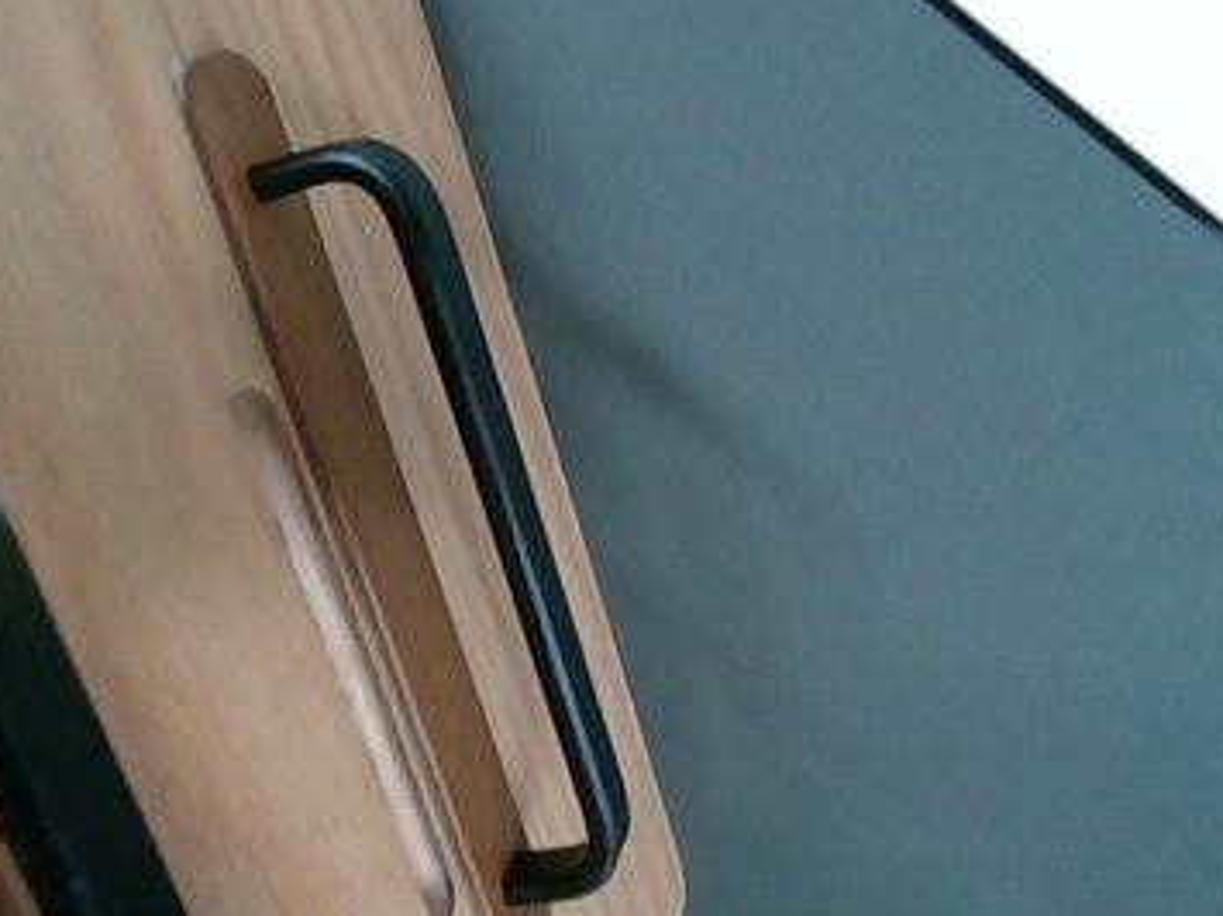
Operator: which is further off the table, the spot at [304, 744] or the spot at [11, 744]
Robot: the spot at [11, 744]
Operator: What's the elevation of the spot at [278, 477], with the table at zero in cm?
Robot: 15.8 centimetres
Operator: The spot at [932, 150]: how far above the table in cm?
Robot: 0.0 centimetres
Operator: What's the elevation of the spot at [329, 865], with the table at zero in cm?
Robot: 18.9 centimetres
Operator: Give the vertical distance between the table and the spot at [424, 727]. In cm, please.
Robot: 14.1 centimetres
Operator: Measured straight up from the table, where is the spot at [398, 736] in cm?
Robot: 15.0 centimetres
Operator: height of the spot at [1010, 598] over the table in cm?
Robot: 0.0 centimetres
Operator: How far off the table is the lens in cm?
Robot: 36.2 centimetres
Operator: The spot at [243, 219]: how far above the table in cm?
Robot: 13.9 centimetres
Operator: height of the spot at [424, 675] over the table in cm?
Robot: 13.4 centimetres
